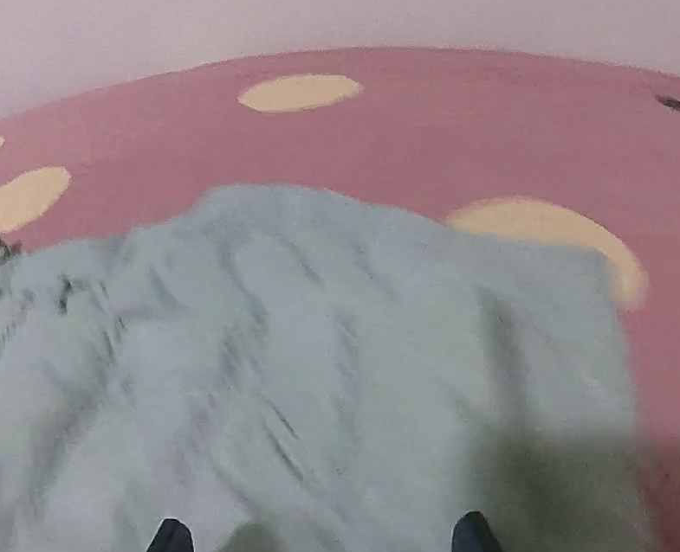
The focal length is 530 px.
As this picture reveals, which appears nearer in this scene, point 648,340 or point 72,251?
point 648,340

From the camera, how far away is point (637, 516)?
0.130m

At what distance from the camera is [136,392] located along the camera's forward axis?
0.613ft

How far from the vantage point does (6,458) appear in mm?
164

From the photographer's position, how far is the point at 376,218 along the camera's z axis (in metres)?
0.255

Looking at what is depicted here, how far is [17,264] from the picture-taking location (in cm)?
26.6

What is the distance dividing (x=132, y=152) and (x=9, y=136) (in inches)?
10.27

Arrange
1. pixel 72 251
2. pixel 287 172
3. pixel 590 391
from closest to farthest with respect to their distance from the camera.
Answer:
pixel 590 391
pixel 72 251
pixel 287 172

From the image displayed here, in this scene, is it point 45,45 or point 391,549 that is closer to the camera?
point 391,549

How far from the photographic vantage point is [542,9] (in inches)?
22.13

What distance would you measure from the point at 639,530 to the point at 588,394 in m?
0.052

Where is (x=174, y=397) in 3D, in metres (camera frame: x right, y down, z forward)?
(-0.061, 0.043, 0.184)

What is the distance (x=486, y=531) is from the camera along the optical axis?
98 mm

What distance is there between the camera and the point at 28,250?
0.998 feet

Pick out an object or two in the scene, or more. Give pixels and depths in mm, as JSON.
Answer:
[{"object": "pale blue padded jacket", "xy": [229, 370], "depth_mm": 192}]

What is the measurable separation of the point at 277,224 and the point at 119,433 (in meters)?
0.127

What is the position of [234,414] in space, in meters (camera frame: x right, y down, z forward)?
(-0.036, 0.047, 0.175)

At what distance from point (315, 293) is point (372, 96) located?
27.0 cm
